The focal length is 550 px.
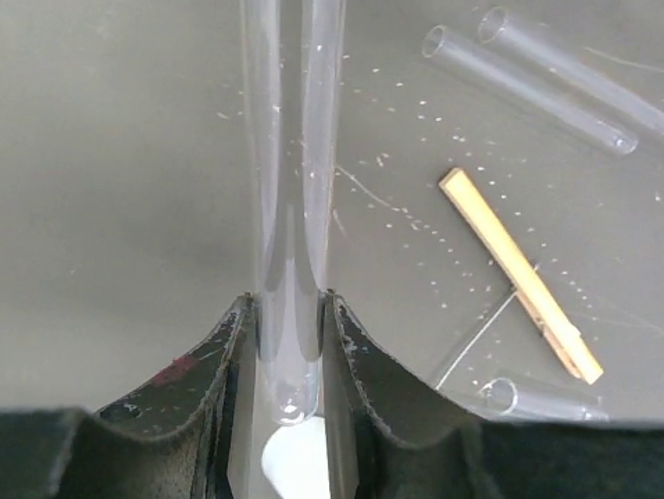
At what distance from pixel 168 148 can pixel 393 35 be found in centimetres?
11.4

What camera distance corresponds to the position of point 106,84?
0.21m

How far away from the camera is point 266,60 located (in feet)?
0.75

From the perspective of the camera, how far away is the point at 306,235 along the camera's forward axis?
0.849 ft

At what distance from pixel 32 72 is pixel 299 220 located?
0.12 m

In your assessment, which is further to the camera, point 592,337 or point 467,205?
point 592,337

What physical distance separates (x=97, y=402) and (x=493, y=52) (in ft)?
0.83

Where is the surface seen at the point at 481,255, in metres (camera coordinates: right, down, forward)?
(0.083, 0.003, 0.306)

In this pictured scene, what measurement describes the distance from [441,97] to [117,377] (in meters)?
0.20

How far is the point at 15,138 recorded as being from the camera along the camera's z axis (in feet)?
0.65

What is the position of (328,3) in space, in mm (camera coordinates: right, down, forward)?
(-2, -105, 231)

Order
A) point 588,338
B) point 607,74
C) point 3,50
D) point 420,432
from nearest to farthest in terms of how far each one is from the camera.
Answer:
1. point 420,432
2. point 3,50
3. point 607,74
4. point 588,338

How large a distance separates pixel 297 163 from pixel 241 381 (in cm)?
16.9

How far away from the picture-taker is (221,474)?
0.07 metres

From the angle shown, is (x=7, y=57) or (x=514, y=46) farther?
(x=514, y=46)

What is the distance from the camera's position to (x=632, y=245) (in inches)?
13.93

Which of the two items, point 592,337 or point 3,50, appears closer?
point 3,50

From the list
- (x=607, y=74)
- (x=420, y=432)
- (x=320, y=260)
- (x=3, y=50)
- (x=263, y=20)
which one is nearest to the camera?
(x=420, y=432)

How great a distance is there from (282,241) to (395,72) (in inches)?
3.72

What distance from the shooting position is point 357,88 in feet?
0.81

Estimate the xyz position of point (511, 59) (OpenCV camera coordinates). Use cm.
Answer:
(9.1, -9.6, 27.7)

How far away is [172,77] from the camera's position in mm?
215

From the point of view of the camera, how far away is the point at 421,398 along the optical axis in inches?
3.33
